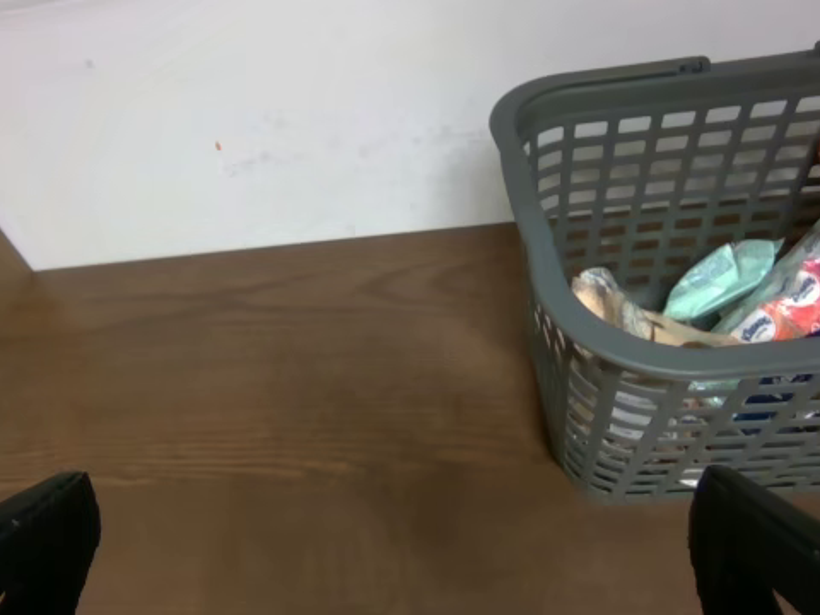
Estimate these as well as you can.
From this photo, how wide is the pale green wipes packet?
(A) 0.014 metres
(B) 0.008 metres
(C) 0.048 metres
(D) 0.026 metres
C
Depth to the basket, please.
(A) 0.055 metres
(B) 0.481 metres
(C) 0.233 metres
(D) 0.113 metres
B
